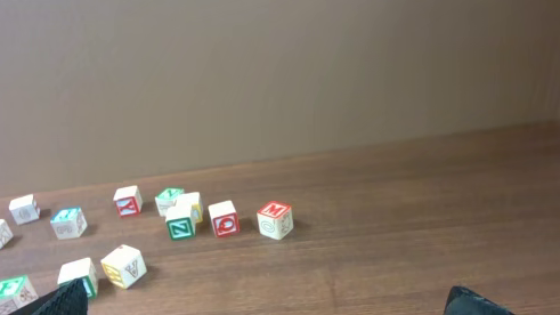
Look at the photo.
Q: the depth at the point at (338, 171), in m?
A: Maybe 0.567 meters.
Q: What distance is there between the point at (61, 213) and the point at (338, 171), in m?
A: Close to 0.395 meters.
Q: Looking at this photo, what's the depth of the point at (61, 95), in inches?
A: I'd estimate 22.5 inches.
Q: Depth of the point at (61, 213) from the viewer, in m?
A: Maybe 0.480 meters.
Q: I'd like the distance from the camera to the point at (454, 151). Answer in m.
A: I'd estimate 0.587 meters.
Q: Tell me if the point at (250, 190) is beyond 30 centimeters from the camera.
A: Yes
